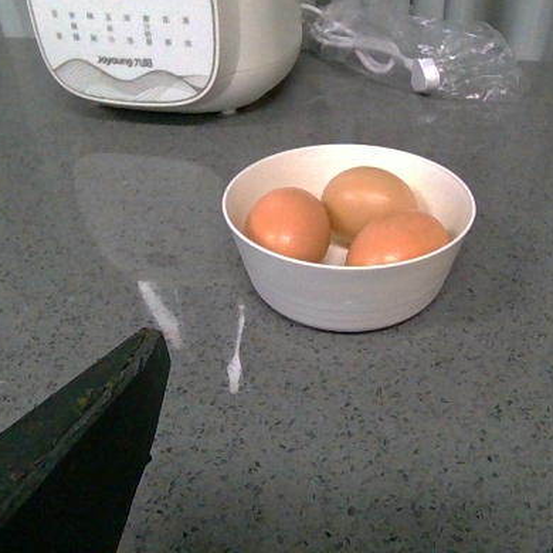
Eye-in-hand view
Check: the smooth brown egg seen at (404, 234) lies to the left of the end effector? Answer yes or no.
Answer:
no
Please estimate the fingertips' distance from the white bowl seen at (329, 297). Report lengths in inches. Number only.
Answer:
5
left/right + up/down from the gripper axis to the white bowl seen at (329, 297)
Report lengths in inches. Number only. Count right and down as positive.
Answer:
-1, 3
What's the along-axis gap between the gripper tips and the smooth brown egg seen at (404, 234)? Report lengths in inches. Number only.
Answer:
5
